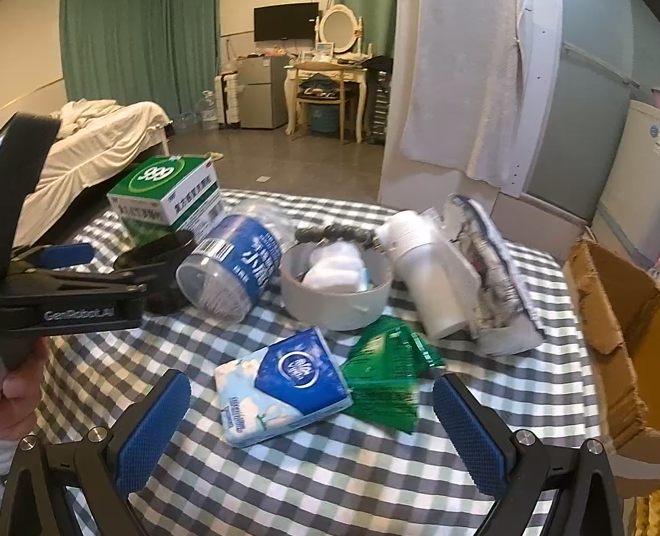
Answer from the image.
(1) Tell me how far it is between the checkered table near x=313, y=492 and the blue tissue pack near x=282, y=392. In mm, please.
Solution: 61 millimetres
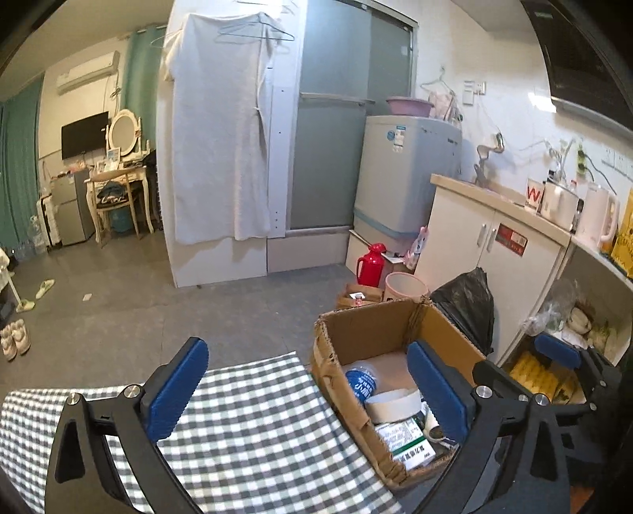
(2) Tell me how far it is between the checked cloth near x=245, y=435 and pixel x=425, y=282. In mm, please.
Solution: 1216 millimetres
